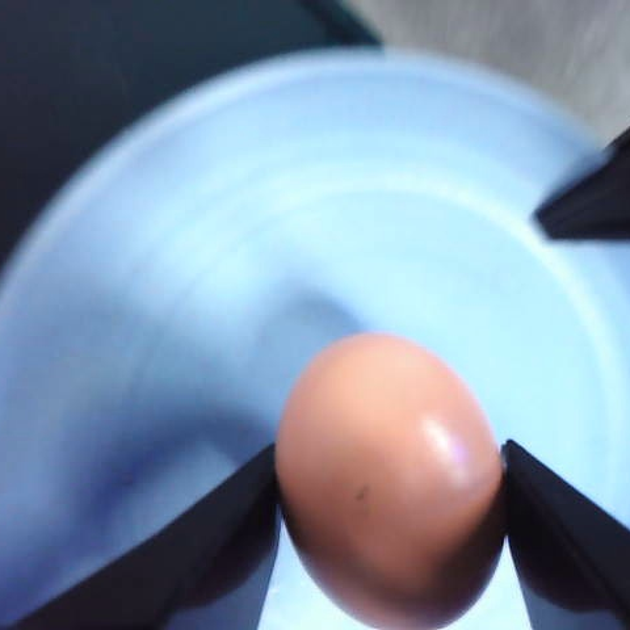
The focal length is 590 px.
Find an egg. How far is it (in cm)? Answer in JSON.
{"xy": [389, 458], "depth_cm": 10.7}
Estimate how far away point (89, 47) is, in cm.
25.2
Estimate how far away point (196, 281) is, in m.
0.177
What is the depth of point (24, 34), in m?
0.245
